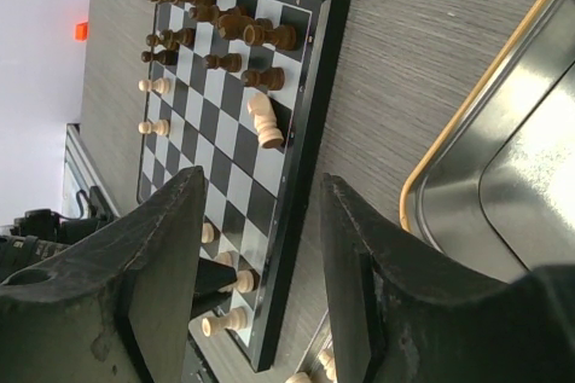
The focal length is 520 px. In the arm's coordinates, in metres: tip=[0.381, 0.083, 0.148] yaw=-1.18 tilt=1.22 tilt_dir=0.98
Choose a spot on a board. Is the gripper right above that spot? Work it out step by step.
Board: at (260, 177)
Spot straight below the gripper: (519, 167)
Offset right in the image ~ -0.191 m
Offset up in the image ~ -0.018 m
Image right, in the arm's axes = (cos(yaw), sin(yaw)) = (cos(-1.18), sin(-1.18)) = (0.381, -0.925)
Image up, in the arm's axes = (-sin(yaw), cos(yaw)) = (0.925, 0.381)
Move = offset right * image right + offset up * image up = -0.191 * (0.381, -0.925) + (-0.018) * (0.925, 0.381) = (-0.089, 0.170) m
New position = tip + move = (0.381, 0.083) + (-0.089, 0.170) = (0.292, 0.253) m
Length of the move = sqrt((-0.089)**2 + 0.170**2) = 0.192 m
Lined up (within 0.02 m)? 0.192 >= 0.02, so no
